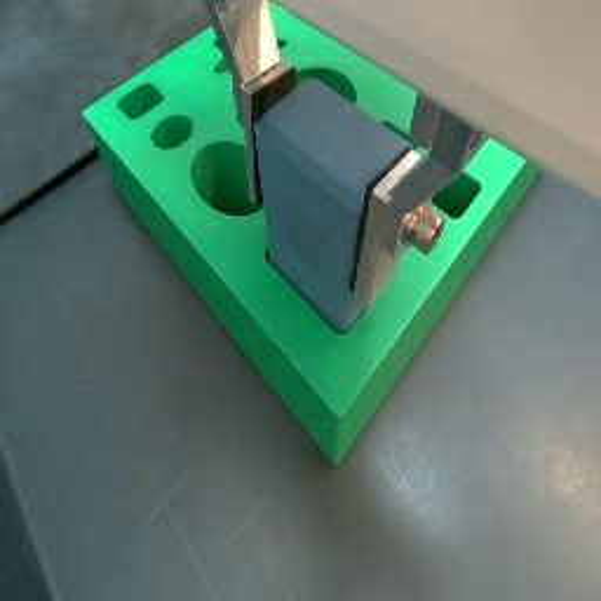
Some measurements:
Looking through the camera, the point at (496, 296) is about nine inches away.
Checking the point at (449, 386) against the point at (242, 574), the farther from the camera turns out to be the point at (449, 386).
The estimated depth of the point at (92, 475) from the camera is seven inches.
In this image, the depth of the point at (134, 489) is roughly seven inches.
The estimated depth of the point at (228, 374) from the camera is eight inches.
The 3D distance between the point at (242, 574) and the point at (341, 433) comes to three inches.
